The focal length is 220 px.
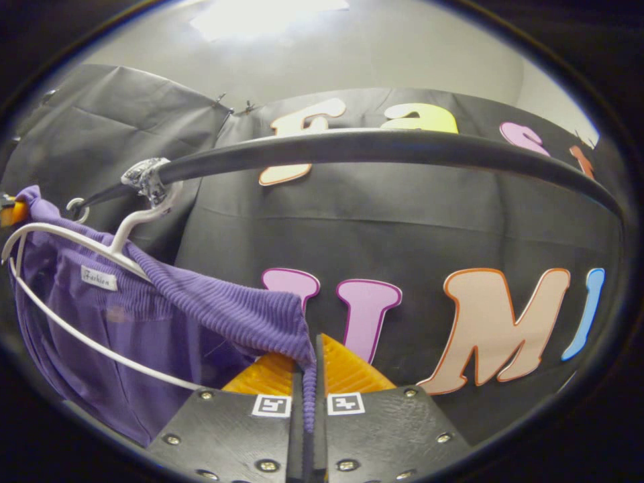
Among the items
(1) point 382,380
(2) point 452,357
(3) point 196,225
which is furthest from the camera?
(3) point 196,225

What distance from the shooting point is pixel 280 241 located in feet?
1.581

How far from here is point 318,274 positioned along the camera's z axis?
0.423m

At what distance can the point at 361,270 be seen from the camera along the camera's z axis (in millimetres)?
393

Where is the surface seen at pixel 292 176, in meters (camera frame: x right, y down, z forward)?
(-0.075, -0.196, 0.538)

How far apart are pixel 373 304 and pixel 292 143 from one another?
0.341 meters

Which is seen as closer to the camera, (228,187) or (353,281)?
(353,281)

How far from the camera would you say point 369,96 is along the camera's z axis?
56.3 cm

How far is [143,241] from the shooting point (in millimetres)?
453

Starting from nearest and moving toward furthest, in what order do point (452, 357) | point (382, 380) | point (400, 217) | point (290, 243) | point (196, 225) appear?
point (382, 380) < point (452, 357) < point (400, 217) < point (290, 243) < point (196, 225)

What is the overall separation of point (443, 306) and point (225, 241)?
0.540 metres

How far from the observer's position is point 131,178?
0.113 metres

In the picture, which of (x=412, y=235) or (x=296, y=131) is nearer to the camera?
(x=412, y=235)

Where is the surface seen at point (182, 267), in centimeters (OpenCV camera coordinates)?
(-42.1, 8.7, 54.7)

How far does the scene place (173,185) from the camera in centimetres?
12.5

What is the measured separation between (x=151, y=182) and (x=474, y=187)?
1.679ft

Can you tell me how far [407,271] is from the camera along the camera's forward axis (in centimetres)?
35.9

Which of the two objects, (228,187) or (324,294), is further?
(228,187)

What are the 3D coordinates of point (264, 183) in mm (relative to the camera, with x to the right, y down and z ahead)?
(-160, -187, 570)

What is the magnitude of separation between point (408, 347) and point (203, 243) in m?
0.594

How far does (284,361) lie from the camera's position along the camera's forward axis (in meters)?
0.095

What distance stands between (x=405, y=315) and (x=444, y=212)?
0.230 meters

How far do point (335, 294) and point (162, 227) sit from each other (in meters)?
0.539
